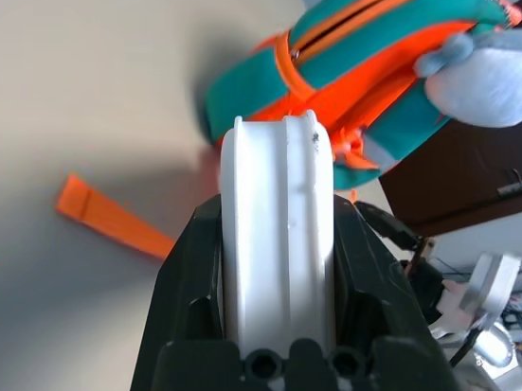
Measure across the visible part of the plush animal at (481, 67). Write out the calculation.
Real size: about 6.5 cm
Edges: (481, 34), (481, 126)
Apparent size = 126 - 34 = 92 px
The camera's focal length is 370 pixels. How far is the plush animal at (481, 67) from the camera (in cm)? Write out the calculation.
Depth = focal length * real size / apparent size = 370 * 6.5 / 92 = 26.1 cm
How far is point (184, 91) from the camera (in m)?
0.358
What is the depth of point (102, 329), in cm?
21.2
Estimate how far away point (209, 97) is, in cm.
34.6
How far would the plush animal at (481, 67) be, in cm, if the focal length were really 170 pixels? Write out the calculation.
Depth = focal length * real size / apparent size = 170 * 6.5 / 92 = 12.0 cm
